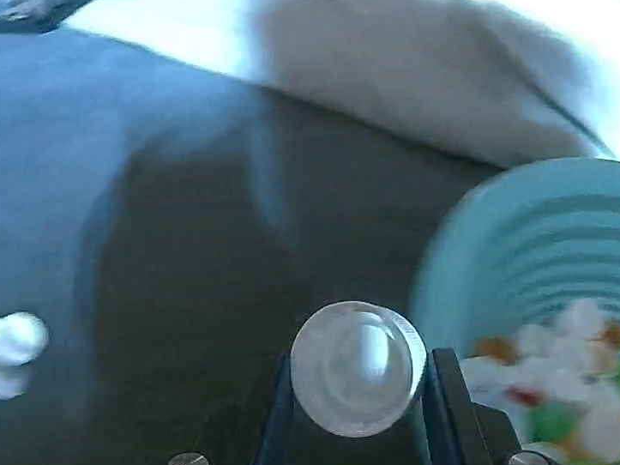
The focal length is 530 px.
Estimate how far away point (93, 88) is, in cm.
50.9
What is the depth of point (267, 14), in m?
0.59
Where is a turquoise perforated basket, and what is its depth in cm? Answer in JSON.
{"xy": [544, 236], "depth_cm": 35.1}
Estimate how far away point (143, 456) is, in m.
0.26
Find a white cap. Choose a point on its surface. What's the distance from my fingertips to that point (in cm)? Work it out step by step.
Where the fingertips would meet: at (351, 371), depth ≈ 13.1 cm
White cap: at (358, 359), depth ≈ 11.8 cm
Forward = object depth − fingertip depth = 11.8 − 13.1 = -1.3 cm
Right of the fingertips ≈ 0.2 cm
Down from the fingertips ≈ -0.6 cm
Distance = √(forward² + right² + down²) = √((-1.3)² + 0.2² + (-0.6)²) = 1.4 cm
